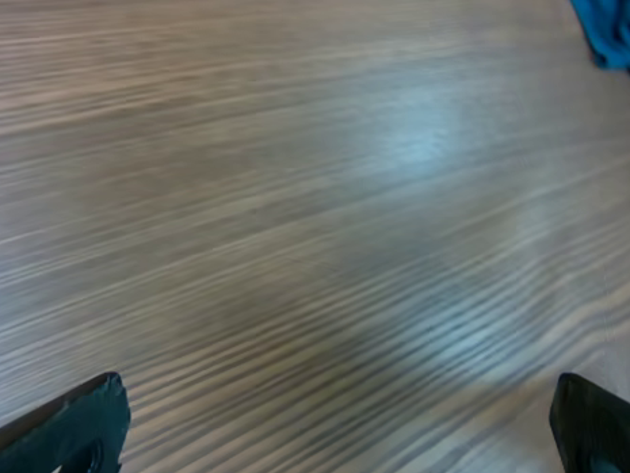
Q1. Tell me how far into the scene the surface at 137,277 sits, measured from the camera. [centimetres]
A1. 21.9 centimetres

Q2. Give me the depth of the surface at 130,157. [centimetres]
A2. 22.2 centimetres

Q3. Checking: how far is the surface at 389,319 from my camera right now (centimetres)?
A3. 27.3 centimetres

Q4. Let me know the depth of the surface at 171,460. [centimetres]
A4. 21.7 centimetres

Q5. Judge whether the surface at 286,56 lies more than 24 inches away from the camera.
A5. nope

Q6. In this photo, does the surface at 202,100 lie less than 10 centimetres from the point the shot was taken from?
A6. nope

